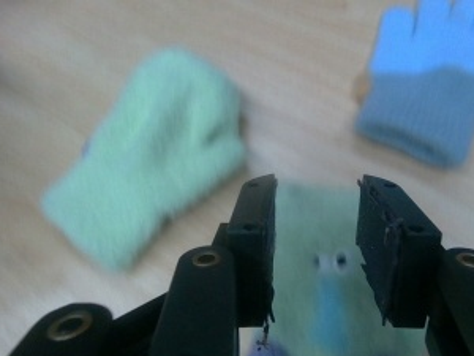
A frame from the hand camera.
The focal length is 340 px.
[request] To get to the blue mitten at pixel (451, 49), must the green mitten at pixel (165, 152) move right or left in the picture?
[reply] right
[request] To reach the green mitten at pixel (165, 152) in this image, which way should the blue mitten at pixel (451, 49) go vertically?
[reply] down
